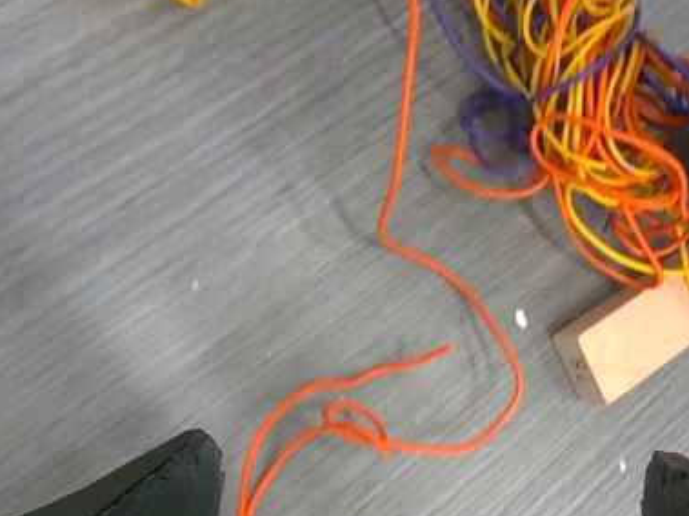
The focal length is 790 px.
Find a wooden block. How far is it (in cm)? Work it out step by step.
Location: (619, 344)
Opposite edges: (609, 301), (656, 372)
Span in the image = sqrt((656 - 609)^2 + (372 - 301)^2) = 85 px
True span: about 2.8 cm
Distance = focal length * true span / span in the image = 790 * 2.8 / 85 = 26.0 cm
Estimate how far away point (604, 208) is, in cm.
24.5
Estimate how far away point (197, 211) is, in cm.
19.9
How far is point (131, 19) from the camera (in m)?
0.191
